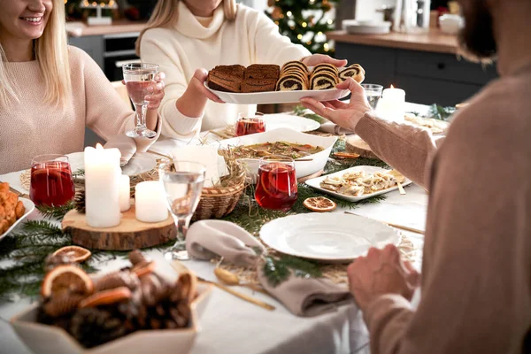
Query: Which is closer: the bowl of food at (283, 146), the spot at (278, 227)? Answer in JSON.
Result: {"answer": "spot at (278, 227)"}
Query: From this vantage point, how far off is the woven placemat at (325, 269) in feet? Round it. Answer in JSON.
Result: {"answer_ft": 6}
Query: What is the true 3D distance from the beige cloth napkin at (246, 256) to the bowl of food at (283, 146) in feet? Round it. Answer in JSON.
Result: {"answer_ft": 2}
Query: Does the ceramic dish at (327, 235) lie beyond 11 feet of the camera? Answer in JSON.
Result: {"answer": false}
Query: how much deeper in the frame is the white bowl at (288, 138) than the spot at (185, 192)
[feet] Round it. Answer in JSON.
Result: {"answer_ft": 2}
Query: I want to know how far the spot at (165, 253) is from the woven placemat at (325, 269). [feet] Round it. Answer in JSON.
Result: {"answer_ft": 1}
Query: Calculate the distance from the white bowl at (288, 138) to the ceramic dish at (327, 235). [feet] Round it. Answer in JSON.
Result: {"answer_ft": 2}
